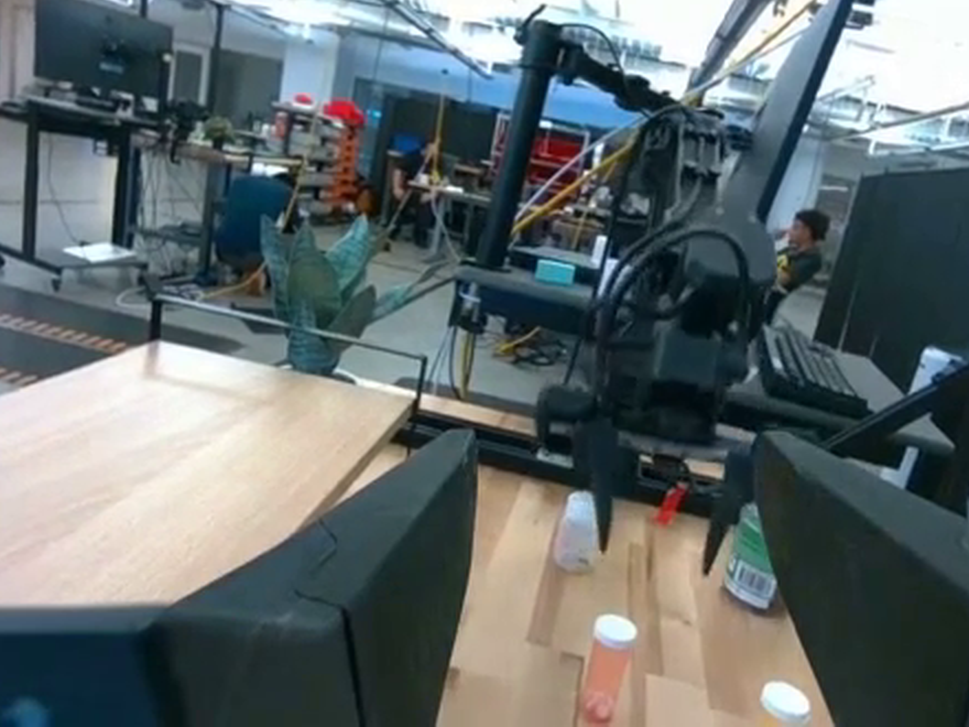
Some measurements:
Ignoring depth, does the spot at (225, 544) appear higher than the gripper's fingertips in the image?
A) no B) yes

A

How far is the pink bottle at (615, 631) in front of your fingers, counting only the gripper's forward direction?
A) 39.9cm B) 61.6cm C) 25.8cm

C

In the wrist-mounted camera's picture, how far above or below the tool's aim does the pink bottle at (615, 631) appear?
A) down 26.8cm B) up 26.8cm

A

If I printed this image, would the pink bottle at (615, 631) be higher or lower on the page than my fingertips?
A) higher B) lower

B

